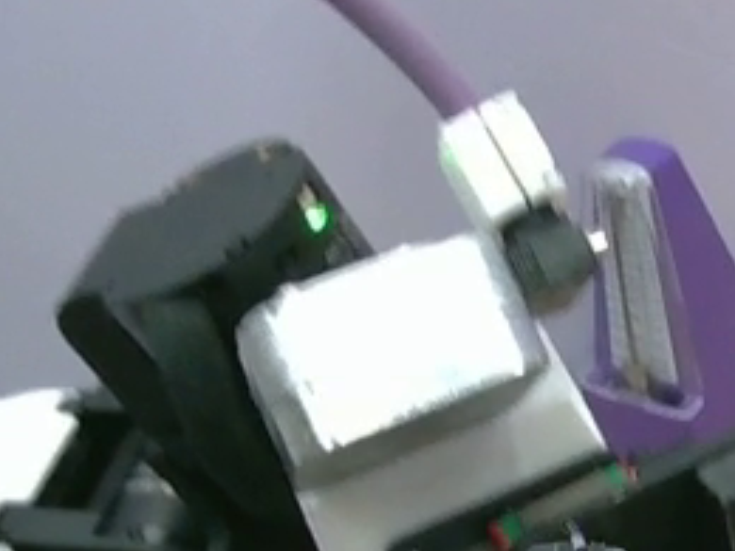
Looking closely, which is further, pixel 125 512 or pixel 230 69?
pixel 230 69

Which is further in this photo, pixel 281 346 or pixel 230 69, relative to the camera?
pixel 230 69

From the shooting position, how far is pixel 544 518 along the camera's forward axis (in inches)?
7.95

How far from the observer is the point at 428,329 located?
180 millimetres

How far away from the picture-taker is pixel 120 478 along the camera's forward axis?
0.318m

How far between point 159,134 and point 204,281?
0.414 meters

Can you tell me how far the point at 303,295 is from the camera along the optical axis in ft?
0.606

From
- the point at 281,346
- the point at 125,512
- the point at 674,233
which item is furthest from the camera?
the point at 674,233

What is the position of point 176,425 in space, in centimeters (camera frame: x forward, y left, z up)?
(26.2, 4.2, -3.4)

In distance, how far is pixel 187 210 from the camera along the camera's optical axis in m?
0.260

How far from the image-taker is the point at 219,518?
0.944 feet

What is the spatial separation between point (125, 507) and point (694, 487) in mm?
166

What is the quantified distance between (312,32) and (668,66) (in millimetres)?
223

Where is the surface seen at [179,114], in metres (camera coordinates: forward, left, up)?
(0.633, 0.095, 0.082)

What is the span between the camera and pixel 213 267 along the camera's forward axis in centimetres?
23.3

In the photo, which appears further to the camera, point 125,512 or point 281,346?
point 125,512

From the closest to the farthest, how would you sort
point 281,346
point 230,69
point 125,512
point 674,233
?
point 281,346
point 125,512
point 674,233
point 230,69

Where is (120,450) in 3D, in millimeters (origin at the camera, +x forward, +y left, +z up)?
(331, 69, -50)

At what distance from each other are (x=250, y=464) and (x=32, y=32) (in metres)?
0.392

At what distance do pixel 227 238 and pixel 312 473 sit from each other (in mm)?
63

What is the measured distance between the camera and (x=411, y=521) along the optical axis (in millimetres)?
205

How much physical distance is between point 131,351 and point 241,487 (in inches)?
1.68

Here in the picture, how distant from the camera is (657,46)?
0.688 metres
